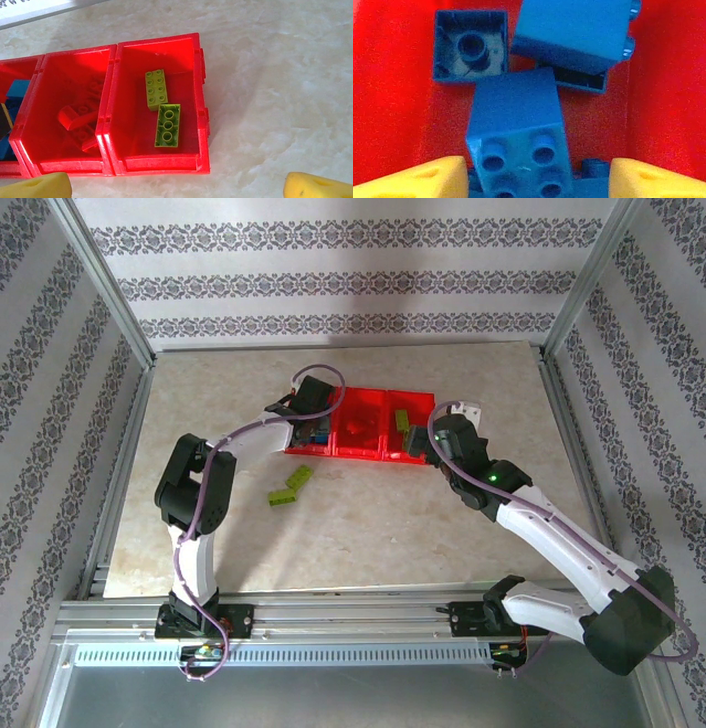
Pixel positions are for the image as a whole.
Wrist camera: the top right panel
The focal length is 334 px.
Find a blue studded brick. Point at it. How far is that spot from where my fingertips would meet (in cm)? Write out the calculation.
Where the fingertips would meet: at (538, 174), depth ≈ 9.4 cm
Blue studded brick: at (518, 135), depth ≈ 10.5 cm
Forward = object depth − fingertip depth = 10.5 − 9.4 = 1.1 cm
Right of the fingertips ≈ -0.6 cm
Down from the fingertips ≈ -0.8 cm
Distance = √(forward² + right² + down²) = √(1.1² + (-0.6)² + (-0.8)²) = 1.5 cm
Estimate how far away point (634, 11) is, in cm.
12.2
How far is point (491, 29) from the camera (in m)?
0.149
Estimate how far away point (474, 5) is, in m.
0.172
